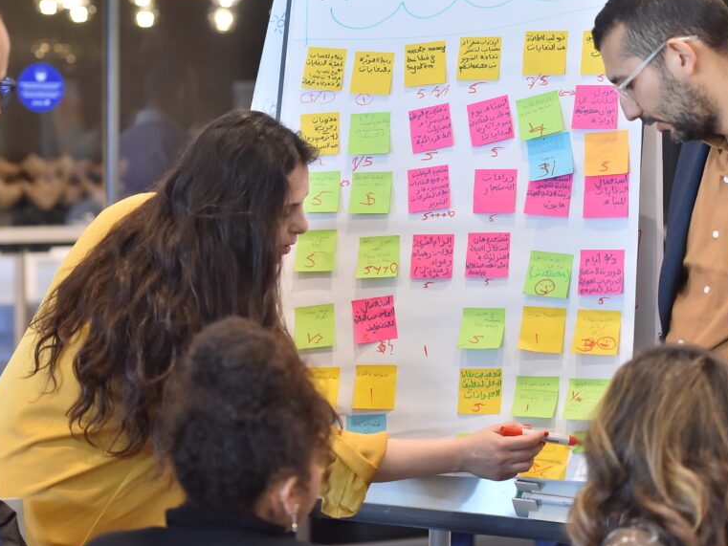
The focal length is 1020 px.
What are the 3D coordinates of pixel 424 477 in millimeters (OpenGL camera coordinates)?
(134, -457, -2291)

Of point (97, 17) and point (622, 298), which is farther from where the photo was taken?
point (97, 17)

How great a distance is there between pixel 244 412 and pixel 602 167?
4.25 ft

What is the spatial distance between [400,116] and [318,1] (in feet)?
1.24

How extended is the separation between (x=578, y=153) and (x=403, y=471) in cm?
83

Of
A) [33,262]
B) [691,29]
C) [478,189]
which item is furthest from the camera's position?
[33,262]

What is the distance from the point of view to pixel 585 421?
2.28 meters

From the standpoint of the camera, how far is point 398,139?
96.6 inches

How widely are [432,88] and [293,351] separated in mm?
1183

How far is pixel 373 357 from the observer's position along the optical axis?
2.41m

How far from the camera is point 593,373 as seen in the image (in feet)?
7.51

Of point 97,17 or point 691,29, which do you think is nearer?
point 691,29

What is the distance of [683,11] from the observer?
202 cm

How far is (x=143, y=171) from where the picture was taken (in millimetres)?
4871

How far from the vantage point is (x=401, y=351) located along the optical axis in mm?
2400

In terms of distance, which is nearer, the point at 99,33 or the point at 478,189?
the point at 478,189

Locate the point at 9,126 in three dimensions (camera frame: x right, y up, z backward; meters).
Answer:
(-1.66, 0.68, -4.74)

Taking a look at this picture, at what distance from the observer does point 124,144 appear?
487 cm

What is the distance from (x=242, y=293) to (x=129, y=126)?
3344 mm

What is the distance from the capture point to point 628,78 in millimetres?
2086

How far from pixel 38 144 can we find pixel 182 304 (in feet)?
11.2

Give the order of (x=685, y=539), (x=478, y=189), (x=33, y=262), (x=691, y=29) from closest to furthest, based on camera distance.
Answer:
(x=685, y=539)
(x=691, y=29)
(x=478, y=189)
(x=33, y=262)

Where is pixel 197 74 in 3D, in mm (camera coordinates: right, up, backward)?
(-826, 987, -5035)
